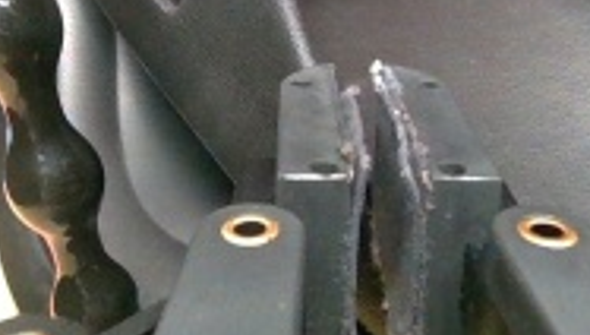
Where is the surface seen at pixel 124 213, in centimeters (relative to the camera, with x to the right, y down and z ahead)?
(-4.1, 1.1, 16.6)

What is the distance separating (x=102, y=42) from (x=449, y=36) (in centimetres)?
9.7

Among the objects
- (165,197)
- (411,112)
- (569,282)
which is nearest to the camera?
(569,282)

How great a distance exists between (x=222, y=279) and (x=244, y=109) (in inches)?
2.82

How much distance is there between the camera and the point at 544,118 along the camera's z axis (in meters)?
0.141

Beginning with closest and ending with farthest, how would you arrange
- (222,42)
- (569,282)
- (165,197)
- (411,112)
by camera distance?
(569,282) → (411,112) → (222,42) → (165,197)

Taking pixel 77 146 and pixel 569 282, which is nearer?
pixel 569 282

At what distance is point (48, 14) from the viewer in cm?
9.9

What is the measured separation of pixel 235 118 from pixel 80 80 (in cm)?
7.1

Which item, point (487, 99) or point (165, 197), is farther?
point (165, 197)

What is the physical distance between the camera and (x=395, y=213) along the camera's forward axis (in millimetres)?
86

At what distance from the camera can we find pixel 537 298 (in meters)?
0.062

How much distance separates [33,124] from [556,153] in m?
0.094

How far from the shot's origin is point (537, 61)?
0.158 meters

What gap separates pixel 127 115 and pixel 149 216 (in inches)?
1.23

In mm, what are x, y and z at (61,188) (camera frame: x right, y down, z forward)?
(-35, 3, 104)

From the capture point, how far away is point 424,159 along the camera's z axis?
79 millimetres

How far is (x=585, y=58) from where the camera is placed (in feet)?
0.520

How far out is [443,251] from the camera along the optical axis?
7.8 centimetres

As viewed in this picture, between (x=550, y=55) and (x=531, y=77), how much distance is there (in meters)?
0.011

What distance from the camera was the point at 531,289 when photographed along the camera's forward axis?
6.4 cm

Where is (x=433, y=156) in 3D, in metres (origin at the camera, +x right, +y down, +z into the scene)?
(0.016, -0.001, 0.080)

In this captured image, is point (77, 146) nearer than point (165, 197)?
Yes
